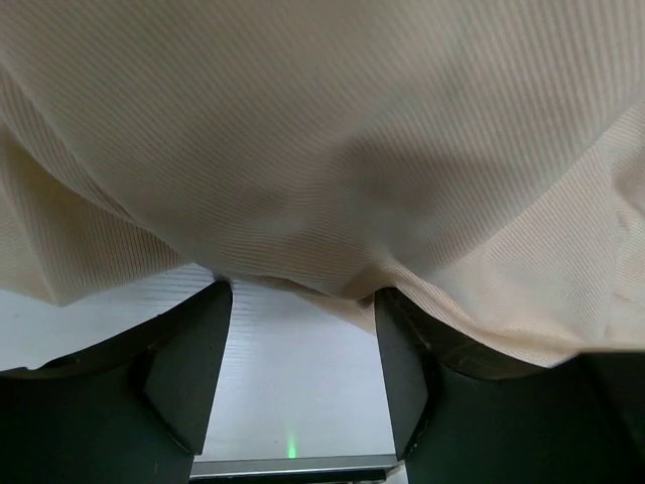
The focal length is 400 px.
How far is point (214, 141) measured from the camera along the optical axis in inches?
3.07

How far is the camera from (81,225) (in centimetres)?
10.3

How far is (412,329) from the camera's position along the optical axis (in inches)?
3.75

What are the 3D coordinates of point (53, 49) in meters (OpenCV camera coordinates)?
(-0.042, -0.031, 0.063)

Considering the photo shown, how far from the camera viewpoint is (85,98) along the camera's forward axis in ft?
0.226

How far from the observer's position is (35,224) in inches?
3.79

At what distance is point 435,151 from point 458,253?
36 millimetres

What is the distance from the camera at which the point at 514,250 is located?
130 millimetres

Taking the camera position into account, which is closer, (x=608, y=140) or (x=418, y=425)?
(x=418, y=425)

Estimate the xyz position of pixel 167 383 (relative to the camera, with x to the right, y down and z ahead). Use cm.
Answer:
(-3.3, 3.1, 8.8)

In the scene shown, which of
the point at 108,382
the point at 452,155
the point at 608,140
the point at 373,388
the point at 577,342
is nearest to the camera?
the point at 108,382

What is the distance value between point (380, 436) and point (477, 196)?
277mm

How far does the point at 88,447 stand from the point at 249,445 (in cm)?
26.3

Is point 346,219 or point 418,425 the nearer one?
point 418,425

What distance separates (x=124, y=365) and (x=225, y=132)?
0.047 m

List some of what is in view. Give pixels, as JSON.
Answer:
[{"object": "fabric", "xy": [323, 141]}]

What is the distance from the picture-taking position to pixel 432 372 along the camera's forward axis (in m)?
0.073

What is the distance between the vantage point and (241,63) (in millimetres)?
68
